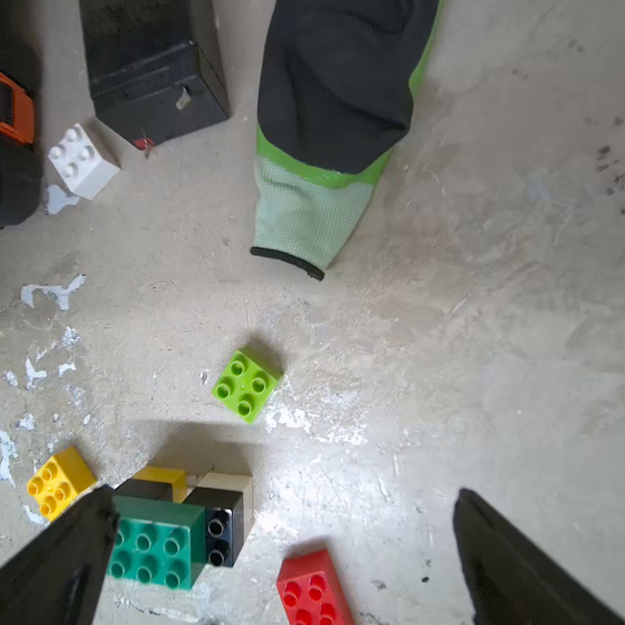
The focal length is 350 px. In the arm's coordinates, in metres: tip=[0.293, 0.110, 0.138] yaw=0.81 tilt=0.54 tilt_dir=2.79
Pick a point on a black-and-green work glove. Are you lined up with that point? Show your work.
Black-and-green work glove: pixel (336, 98)
Where the gripper would land: (326, 402)
Error right in the picture ~ 0.008 m
Error up in the picture ~ 0.167 m
Picture right, in the arm's axes = (cos(yaw), sin(yaw)) = (cos(0.81), sin(0.81)) = (0.689, 0.724)
Picture up, in the arm's axes = (-sin(yaw), cos(yaw)) = (-0.724, 0.689)
Move = error right * picture right + error up * picture up = 0.008 * (0.689, 0.724) + 0.167 * (-0.724, 0.689) = (-0.115, 0.121) m
Goal = tip + move = (0.293, 0.110) + (-0.115, 0.121) = (0.178, 0.231) m
Length of the move = sqrt((-0.115)**2 + 0.121**2) = 0.167 m
Lined up (within 0.02 m)? 0.167 >= 0.02, so no
